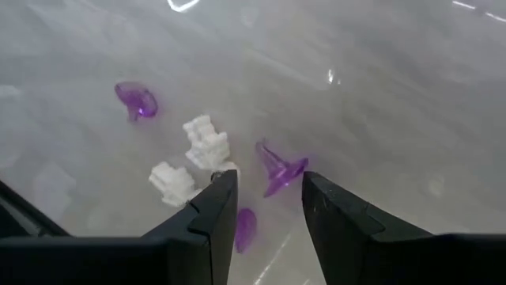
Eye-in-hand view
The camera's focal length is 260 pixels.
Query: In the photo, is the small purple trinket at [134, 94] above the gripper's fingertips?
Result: Yes.
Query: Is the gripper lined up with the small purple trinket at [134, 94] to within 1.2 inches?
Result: No.
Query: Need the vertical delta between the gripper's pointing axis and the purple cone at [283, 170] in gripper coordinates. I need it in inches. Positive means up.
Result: +0.2
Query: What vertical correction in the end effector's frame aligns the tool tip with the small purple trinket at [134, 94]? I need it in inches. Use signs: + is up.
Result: +1.3
